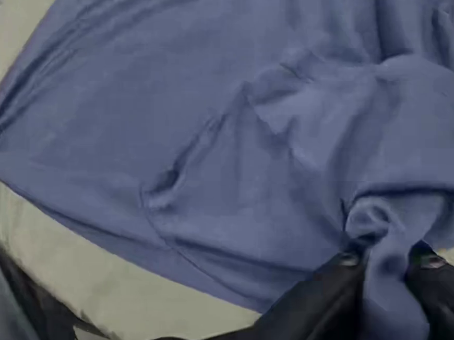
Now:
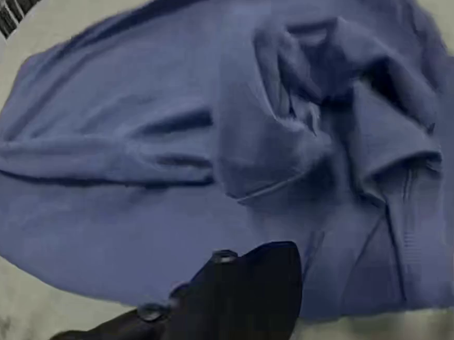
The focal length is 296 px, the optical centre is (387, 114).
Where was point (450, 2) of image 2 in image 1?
out of view
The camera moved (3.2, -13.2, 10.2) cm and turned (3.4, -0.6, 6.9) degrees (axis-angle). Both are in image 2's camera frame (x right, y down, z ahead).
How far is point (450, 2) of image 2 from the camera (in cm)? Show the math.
In image 1: out of view, so can't triangulate
Depth by eye ≈ 21.5 cm
